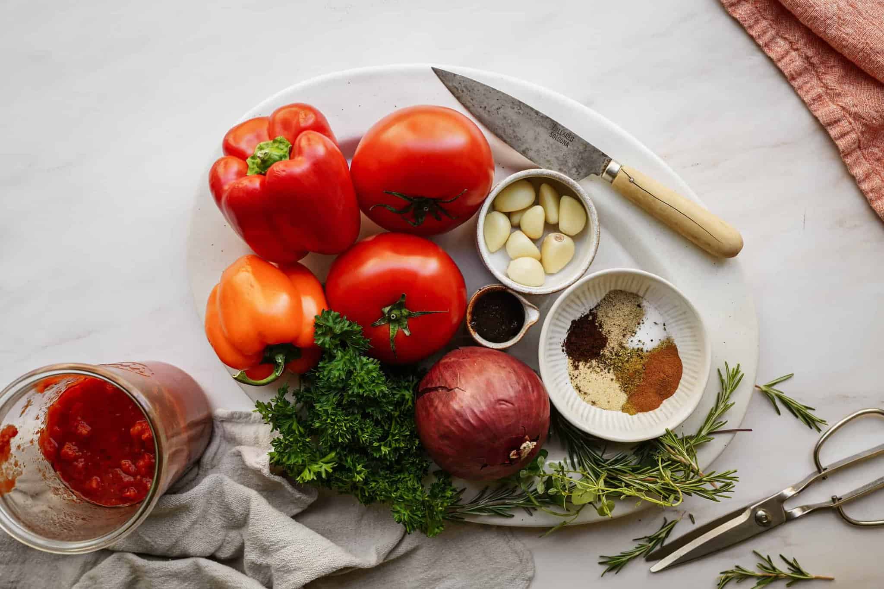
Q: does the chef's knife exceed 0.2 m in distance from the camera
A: Yes
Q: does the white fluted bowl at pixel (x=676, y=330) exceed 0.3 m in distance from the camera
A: Yes
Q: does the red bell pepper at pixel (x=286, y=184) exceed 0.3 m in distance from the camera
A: Yes
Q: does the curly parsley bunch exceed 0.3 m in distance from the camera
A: Yes
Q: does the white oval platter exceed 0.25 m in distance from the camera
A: Yes
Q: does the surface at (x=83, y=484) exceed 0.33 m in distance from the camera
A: Yes
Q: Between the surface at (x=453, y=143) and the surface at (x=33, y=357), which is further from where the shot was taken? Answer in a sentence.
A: In this photo, of the surface at (x=33, y=357) and the surface at (x=453, y=143), the more distant one is the surface at (x=33, y=357).
